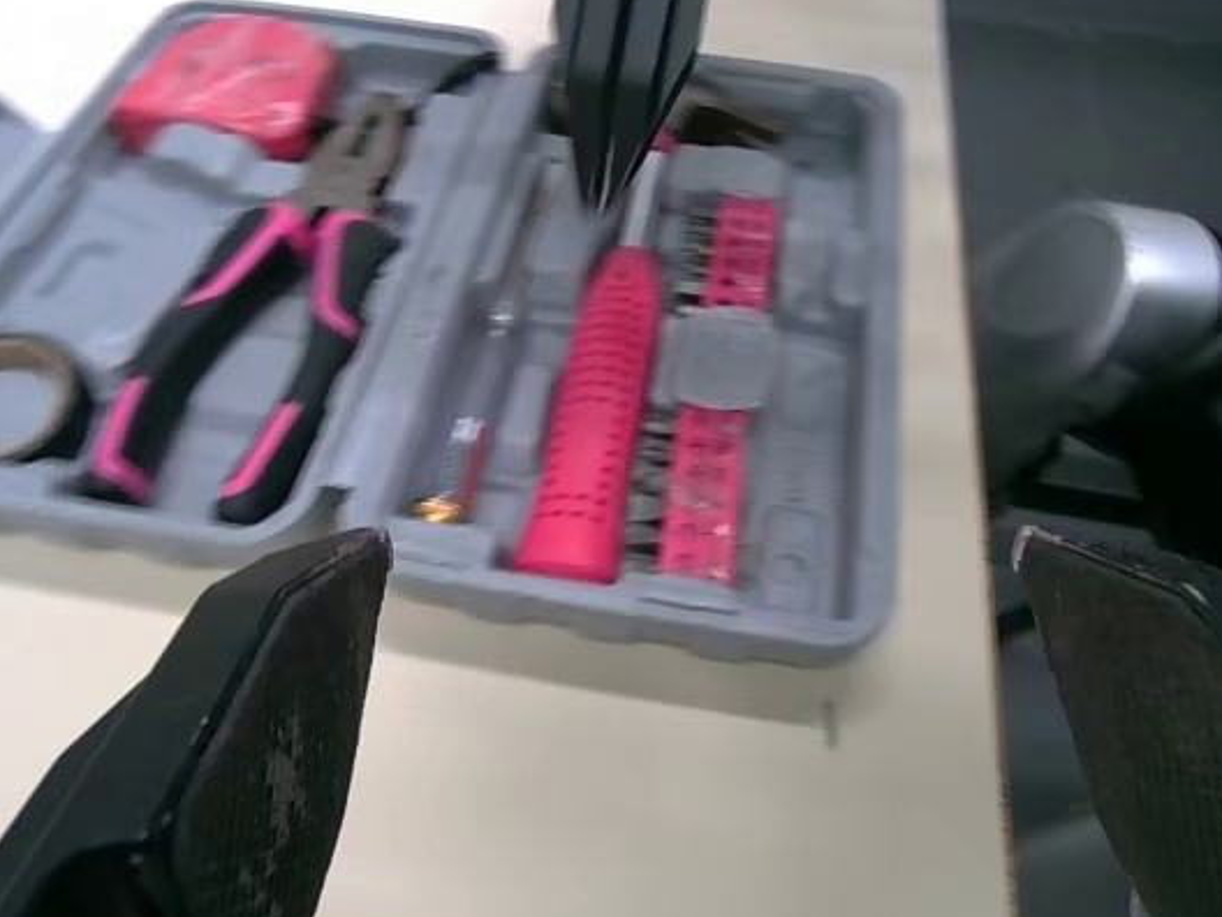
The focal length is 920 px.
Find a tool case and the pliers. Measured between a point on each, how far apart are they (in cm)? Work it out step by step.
Tool case: at (93, 235), depth: about 26.2 cm
Pliers: at (628, 10), depth: about 19.8 cm
Difference in the image plane: about 15.8 cm
Depth difference = 26.2 - 19.8 = 6.4 cm
Distance = sqrt(difference in the image plane^2 + depth difference^2) = sqrt(15.8^2 + 6.4^2) = 17.0 cm
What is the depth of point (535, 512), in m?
0.20
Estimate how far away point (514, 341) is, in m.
0.24
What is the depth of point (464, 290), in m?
0.23
